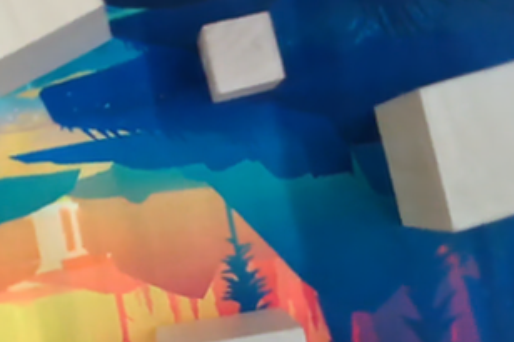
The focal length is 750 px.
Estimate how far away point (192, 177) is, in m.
0.35
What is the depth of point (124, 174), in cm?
34.8
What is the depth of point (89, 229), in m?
0.35
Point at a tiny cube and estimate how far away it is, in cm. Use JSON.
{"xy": [236, 40], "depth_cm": 31.9}
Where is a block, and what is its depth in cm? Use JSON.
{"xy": [484, 144], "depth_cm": 29.4}
